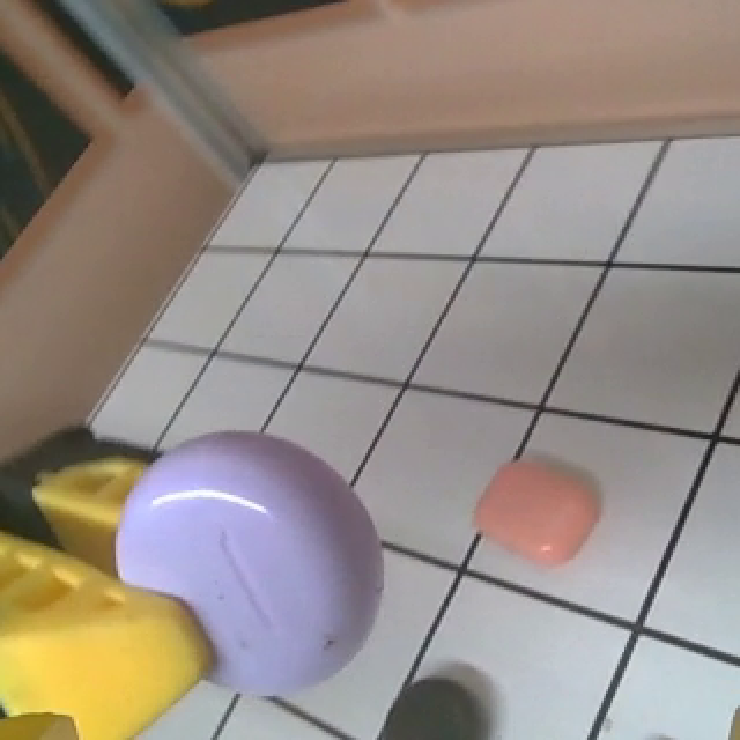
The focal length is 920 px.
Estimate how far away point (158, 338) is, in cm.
76.1
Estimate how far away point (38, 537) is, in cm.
19.9
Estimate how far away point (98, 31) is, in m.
0.77
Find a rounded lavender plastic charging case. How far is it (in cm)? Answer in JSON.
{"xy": [241, 526], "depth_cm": 14.9}
